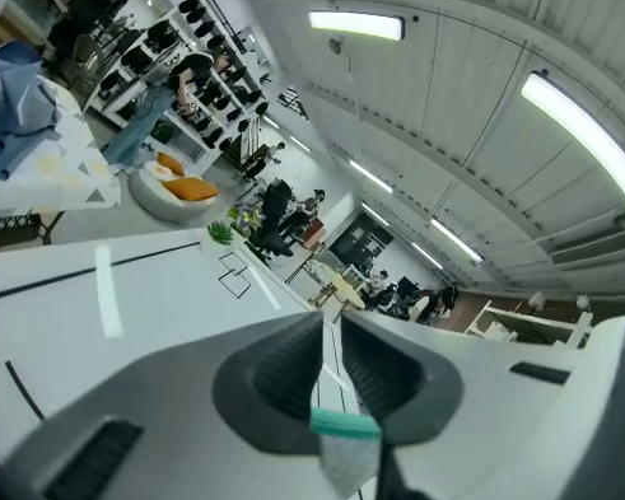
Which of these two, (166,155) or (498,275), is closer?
(166,155)

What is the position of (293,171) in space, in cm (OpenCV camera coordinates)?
(-50.1, -193.8, 449.6)

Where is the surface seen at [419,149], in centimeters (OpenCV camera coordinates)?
(149.1, -138.3, 220.1)

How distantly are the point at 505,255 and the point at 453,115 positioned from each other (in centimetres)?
273.7

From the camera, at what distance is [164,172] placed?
1.691m

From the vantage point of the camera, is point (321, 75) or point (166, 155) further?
point (321, 75)

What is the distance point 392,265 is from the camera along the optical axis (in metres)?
4.441

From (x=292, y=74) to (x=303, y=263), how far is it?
346.8 centimetres

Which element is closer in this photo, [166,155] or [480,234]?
[166,155]

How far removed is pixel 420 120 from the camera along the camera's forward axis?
1.891 m

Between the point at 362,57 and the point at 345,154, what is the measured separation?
8.900 feet

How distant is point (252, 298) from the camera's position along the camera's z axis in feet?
1.640

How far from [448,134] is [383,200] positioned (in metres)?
2.633

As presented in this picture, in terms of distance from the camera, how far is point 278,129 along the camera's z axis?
455.4cm

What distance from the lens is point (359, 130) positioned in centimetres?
325.0

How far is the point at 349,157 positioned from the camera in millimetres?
4323

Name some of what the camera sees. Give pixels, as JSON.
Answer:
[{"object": "pouch", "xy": [345, 461]}]

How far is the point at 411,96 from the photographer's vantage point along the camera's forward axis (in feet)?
5.458
